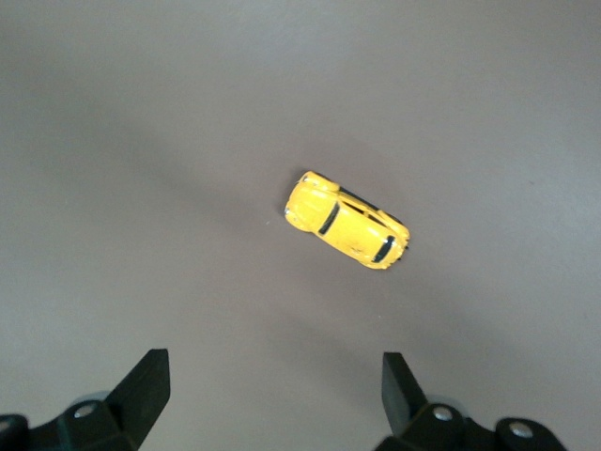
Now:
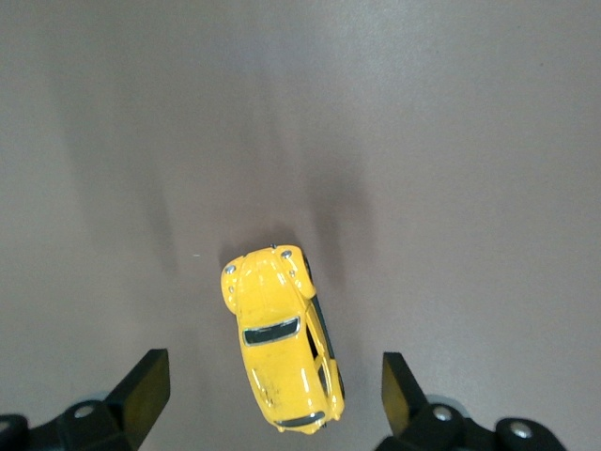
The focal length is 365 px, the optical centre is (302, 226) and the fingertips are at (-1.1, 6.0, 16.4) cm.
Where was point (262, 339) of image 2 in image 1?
[328, 226]
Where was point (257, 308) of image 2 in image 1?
[314, 215]
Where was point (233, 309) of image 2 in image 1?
[304, 228]
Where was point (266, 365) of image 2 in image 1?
[341, 235]
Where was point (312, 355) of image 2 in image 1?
[360, 213]
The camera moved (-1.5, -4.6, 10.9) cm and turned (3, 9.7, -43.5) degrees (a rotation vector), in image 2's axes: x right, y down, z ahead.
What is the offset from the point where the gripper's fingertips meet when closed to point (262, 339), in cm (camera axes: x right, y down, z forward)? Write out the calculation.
Same point in image 1: (328, 226)
Lens distortion: small
Corrected for the turn = (328, 226) rotated by (-3, -9.7, 43.5) degrees = (258, 239)
Disparity in y = 239 - 339 = -100 px
Pixels from centre = 239 - 226 = 13 px
Depth = (focal length × move down - pixels from centre × move ahead) / disparity = (365 × (-4.6) - 13 × 10.9) / (-100) = (-1679 - 141.7) / (-100) = -1820.7 / (-100) = 18.2 cm
Right of the camera = (x - centre x) × depth / focal length = (262 - 302) × 18.2 / 365 = -2.0 cm
Down from the camera = (y - centre y) × depth / focal length = (339 - 226) × 18.2 / 365 = 5.6 cm
Offset = (right, down, depth) - fingertips = (-2.0, 5.6, 18.2) - (-1.1, 6.0, 16.4) = (-0.9, -0.4, 1.8) cm
Would the fingertips close on that exact spot? no
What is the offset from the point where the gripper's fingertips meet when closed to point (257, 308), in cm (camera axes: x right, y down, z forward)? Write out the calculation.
Same point in image 1: (314, 215)
Lens distortion: small
Corrected for the turn = (314, 215) rotated by (-3, -9.7, 43.5) degrees = (255, 221)
Disparity in y = 221 - 308 = -87 px
Pixels from centre = 221 - 226 = -5 px
Depth = (focal length × move down - pixels from centre × move ahead) / disparity = (365 × (-4.6) - (-5) × 10.9) / (-87) = (-1679 - (-54.5)) / (-87) = -1624.5 / (-87) = 18.7 cm
Right of the camera = (x - centre x) × depth / focal length = (257 - 302) × 18.7 / 365 = -2.3 cm
Down from the camera = (y - centre y) × depth / focal length = (308 - 226) × 18.7 / 365 = 4.2 cm
Offset = (right, down, depth) - fingertips = (-2.3, 4.2, 18.7) - (-1.1, 6.0, 16.4) = (-1.2, -1.8, 2.3) cm
Would the fingertips close on that exact spot? no
